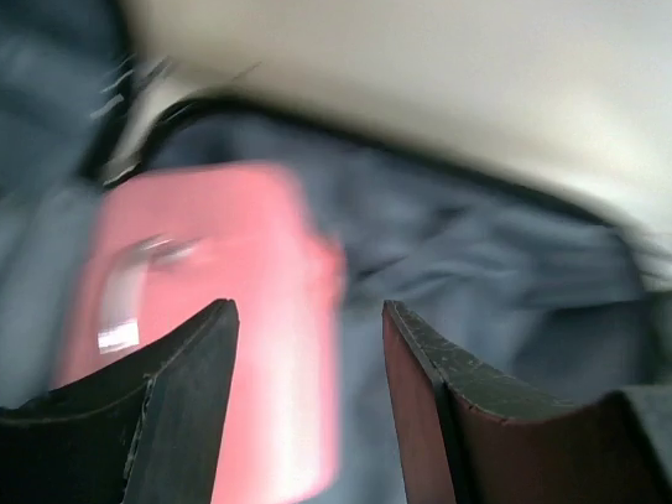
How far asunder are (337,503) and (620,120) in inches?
15.30

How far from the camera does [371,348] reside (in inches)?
16.83

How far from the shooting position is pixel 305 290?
0.289 meters

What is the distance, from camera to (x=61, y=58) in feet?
1.037

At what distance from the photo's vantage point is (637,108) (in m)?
0.385

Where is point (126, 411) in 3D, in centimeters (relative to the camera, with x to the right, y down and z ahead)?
(-3.0, 2.3, 6.9)

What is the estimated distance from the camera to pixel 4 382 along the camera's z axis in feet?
0.888

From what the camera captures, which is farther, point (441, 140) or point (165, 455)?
point (441, 140)

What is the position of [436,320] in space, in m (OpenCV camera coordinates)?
(0.088, 0.060, 0.428)

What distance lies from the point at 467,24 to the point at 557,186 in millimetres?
227

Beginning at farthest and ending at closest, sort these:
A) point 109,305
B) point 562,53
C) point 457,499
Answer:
1. point 562,53
2. point 109,305
3. point 457,499

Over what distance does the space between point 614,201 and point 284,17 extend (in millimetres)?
378

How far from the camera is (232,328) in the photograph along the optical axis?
0.139m

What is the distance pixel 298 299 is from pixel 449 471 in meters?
0.217

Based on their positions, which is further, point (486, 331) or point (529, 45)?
point (486, 331)

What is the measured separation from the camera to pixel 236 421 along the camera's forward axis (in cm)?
24.0

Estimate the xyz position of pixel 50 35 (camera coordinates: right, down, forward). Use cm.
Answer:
(-18.3, -13.9, 30.5)

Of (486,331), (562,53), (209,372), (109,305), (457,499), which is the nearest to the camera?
(457,499)

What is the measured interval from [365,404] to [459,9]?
316 mm

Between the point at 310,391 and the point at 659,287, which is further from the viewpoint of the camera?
the point at 659,287

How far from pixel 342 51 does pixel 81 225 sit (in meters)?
0.257

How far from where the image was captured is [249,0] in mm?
397

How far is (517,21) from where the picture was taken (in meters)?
0.345
